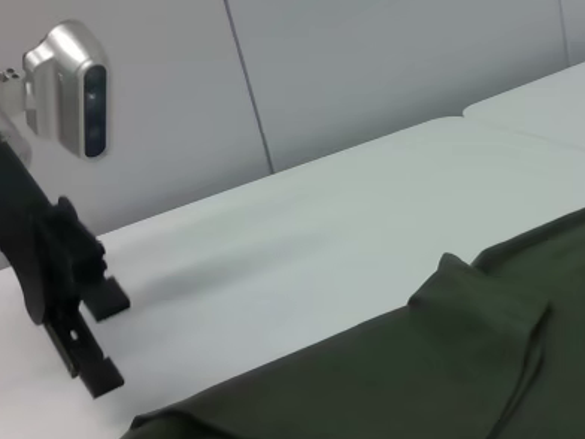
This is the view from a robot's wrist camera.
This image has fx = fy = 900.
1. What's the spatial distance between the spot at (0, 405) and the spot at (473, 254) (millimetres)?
338
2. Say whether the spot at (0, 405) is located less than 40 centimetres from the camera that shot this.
No.
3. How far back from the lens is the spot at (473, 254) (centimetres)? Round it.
64
